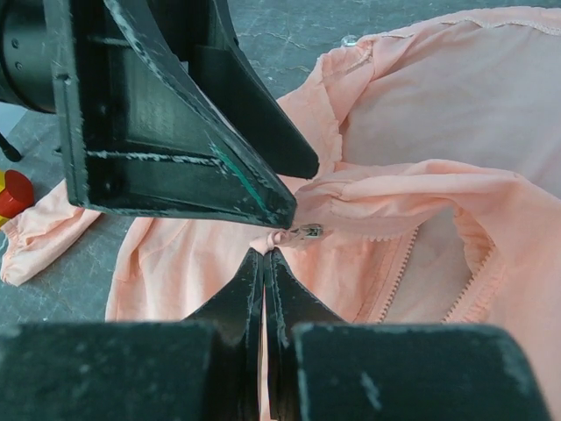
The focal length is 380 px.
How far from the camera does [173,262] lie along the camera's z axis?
1.121ft

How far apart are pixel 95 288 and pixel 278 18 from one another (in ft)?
1.176

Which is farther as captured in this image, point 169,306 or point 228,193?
point 169,306

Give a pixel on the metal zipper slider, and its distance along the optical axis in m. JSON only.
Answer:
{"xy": [307, 231], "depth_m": 0.173}

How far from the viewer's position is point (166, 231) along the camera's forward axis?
36.4 cm

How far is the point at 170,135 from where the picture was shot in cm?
14.1

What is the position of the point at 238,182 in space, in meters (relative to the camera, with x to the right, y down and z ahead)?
(-0.016, -0.010, 0.144)

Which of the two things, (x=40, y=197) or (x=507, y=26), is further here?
(x=40, y=197)

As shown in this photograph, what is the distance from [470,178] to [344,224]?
0.059 m

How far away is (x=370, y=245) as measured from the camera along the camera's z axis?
0.863 feet

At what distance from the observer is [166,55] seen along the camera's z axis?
0.127 meters

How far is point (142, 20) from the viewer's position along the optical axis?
0.123 metres

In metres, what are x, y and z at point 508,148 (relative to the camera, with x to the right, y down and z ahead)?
(0.159, -0.043, 0.267)

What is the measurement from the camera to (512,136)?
0.884 ft

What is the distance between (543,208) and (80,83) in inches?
8.26

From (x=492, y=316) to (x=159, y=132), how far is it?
0.200 meters

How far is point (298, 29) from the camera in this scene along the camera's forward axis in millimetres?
413

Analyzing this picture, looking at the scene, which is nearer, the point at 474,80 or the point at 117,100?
the point at 117,100
